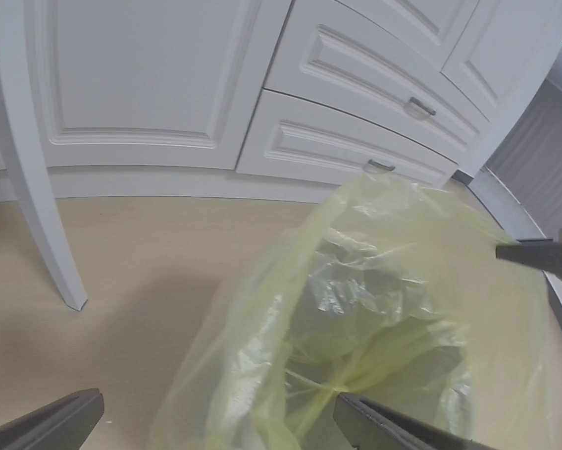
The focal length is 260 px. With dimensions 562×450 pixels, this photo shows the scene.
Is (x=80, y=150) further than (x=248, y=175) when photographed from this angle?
No

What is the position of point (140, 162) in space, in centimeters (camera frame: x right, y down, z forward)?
(-25.6, -12.6, 43.4)

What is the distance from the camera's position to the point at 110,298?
32.0 centimetres

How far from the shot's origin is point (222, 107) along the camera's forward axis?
0.430 metres

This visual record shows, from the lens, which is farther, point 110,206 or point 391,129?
point 391,129

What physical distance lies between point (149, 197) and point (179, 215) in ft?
0.272

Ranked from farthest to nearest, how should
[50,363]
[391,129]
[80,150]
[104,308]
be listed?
[391,129] → [80,150] → [104,308] → [50,363]

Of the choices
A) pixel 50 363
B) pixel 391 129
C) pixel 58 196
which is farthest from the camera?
pixel 391 129

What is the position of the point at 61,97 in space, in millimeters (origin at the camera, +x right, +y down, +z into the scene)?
(-316, -215, 287)

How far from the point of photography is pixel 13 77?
0.326ft

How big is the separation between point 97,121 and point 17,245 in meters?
0.261

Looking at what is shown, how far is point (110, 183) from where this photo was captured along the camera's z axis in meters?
0.439

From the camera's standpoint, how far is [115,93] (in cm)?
33.0

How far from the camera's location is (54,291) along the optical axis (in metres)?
0.281

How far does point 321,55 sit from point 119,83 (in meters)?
0.338

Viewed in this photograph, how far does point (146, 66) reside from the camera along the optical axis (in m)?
0.326

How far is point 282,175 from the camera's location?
1.987 feet

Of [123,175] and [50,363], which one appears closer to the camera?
[50,363]

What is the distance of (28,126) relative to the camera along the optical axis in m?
0.128

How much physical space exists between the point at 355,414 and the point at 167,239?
0.445m

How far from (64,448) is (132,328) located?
0.313m

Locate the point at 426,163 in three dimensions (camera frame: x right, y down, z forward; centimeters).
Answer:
(45.5, -19.8, 78.1)

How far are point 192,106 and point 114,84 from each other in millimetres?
133
